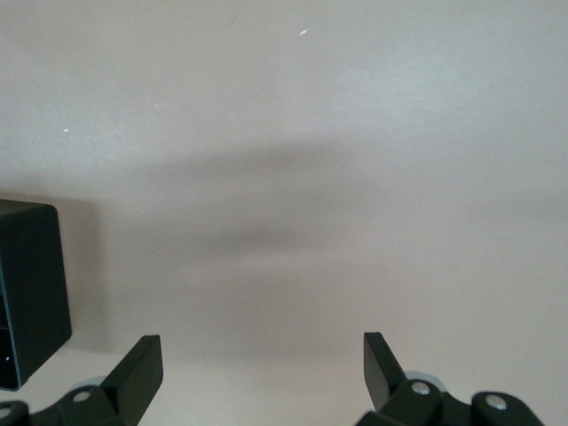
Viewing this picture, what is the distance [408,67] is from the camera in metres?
0.377

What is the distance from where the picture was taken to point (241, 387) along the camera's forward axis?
0.529m

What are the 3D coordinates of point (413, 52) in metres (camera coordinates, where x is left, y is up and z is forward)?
(-0.139, 0.177, 0.372)

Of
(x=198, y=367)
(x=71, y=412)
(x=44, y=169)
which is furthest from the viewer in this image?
(x=198, y=367)

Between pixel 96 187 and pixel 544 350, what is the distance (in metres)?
0.634

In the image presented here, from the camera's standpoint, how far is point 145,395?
0.131 meters

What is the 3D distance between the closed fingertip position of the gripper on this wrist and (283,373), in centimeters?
38.8

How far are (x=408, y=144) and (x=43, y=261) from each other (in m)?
0.506

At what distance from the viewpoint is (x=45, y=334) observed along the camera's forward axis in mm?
486

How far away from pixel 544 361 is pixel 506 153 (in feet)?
0.915

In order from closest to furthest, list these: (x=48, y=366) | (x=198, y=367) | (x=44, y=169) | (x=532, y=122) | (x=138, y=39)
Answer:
(x=532, y=122)
(x=138, y=39)
(x=44, y=169)
(x=198, y=367)
(x=48, y=366)

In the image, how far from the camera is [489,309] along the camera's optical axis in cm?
43.3

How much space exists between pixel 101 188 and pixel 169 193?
10.3 centimetres

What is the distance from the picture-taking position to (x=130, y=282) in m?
0.511

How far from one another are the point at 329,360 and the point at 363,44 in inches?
16.31

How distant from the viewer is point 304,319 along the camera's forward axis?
480mm

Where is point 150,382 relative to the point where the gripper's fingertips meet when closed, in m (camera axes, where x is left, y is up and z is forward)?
(0.044, -0.008, -0.027)

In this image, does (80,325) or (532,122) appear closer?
(532,122)

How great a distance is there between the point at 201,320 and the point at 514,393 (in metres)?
0.443

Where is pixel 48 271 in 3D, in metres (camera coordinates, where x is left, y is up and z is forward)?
(0.337, -0.080, 0.481)

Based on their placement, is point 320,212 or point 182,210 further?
point 182,210

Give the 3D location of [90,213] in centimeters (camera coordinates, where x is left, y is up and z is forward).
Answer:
(28.1, 0.1, 49.1)

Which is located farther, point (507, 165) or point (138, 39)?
point (138, 39)

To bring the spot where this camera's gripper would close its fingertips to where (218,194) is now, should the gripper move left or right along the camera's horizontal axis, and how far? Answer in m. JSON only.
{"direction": "left", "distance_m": 0.078}

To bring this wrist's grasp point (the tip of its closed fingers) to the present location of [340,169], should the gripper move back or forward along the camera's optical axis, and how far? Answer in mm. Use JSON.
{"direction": "forward", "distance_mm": 254}

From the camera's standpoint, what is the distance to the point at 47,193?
49.3cm

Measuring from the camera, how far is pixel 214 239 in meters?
0.470
